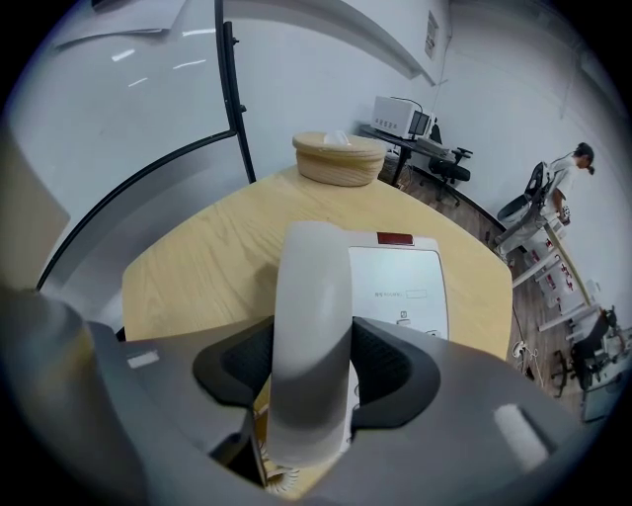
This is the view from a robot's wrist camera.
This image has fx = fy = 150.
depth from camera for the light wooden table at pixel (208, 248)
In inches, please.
8.1 in

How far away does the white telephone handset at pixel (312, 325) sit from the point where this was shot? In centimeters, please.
7.8 cm

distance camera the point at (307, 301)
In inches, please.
3.2 in

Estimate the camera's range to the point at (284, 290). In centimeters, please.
8.4 cm

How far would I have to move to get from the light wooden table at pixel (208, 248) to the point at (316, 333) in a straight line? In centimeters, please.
21.8 cm

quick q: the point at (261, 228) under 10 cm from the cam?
No

